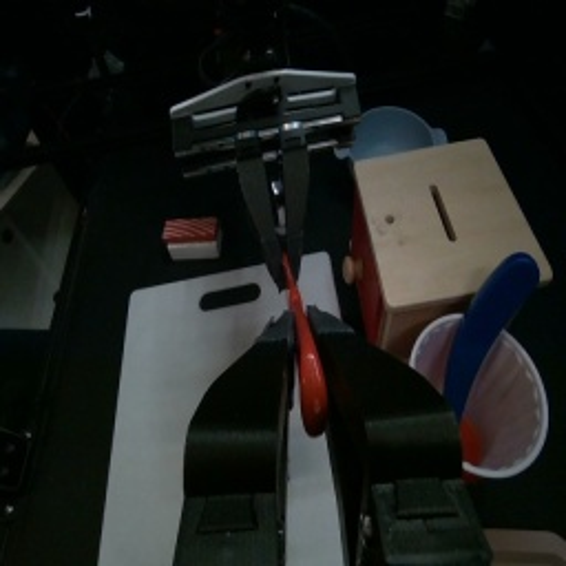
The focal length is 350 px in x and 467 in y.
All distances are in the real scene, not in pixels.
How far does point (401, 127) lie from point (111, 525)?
0.523 metres

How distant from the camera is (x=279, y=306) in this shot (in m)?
0.421

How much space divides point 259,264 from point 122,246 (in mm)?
201

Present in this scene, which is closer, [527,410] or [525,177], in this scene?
[527,410]

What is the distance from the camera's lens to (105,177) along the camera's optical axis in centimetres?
55.2

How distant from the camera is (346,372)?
3.58 inches

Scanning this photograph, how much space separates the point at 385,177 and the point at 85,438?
37.5cm

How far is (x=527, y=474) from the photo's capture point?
0.323 metres

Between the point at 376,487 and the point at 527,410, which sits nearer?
the point at 376,487

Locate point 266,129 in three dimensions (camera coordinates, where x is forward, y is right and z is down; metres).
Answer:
(0.237, -0.013, -0.079)

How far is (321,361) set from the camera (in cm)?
11.0

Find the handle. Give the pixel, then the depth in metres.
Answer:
[312, 379], 0.097 metres

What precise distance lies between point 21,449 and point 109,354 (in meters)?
0.111

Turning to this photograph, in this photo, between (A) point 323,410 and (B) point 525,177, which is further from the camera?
(B) point 525,177

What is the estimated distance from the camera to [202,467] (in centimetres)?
7.1

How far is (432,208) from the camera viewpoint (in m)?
0.306

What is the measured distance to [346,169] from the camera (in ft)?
1.671

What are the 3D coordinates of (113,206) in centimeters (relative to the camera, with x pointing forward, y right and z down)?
(52.1, -26.0, -8.8)
